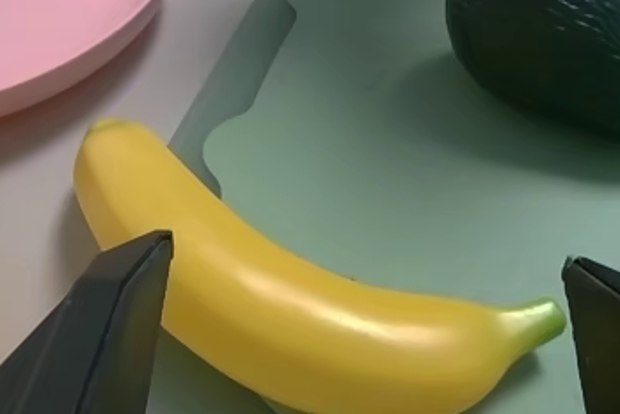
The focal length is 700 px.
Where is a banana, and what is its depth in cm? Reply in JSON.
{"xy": [333, 345], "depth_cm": 17.0}
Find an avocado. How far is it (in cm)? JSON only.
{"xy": [553, 29], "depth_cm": 23.3}
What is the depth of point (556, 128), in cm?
25.9
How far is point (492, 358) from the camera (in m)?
0.178
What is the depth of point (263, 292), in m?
0.177
